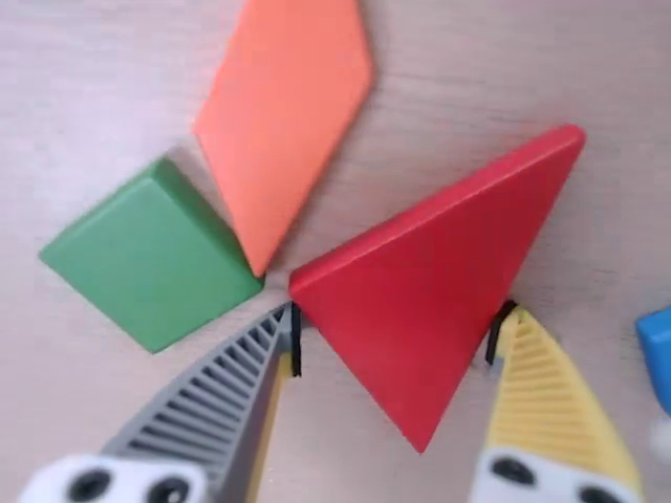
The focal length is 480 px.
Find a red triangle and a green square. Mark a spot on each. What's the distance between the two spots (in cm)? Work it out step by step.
Red triangle: pixel (430, 283), depth: about 11.0 cm
Green square: pixel (148, 258), depth: about 10.3 cm
Offset in the image plane: about 6.3 cm
Depth offset = 11.0 - 10.3 = 0.7 cm
Total distance = sqrt(offset in the image plane^2 + depth offset^2) = sqrt(6.3^2 + 0.7^2) = 6.3 cm
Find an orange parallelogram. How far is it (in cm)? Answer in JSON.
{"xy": [282, 116], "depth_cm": 9.3}
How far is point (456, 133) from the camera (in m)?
0.095
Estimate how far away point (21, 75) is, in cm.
9.1
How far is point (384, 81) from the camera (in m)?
0.091
